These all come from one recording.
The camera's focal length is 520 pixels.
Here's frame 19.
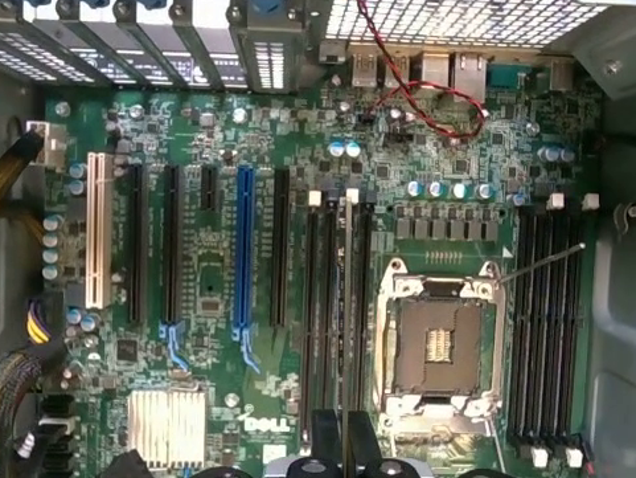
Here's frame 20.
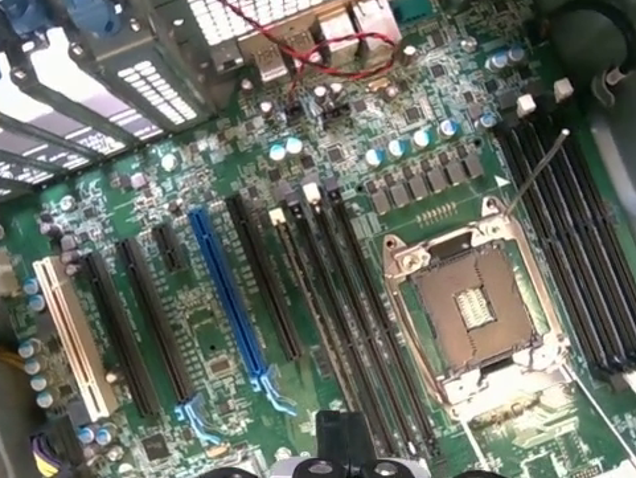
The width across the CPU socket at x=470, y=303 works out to 79 mm.
